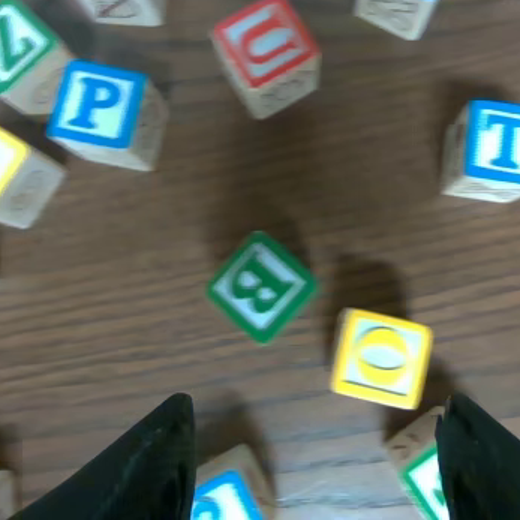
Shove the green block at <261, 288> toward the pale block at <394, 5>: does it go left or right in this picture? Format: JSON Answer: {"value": "right"}
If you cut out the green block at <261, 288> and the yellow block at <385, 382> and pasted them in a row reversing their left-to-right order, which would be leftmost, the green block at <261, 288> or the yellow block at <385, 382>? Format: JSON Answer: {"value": "the yellow block"}
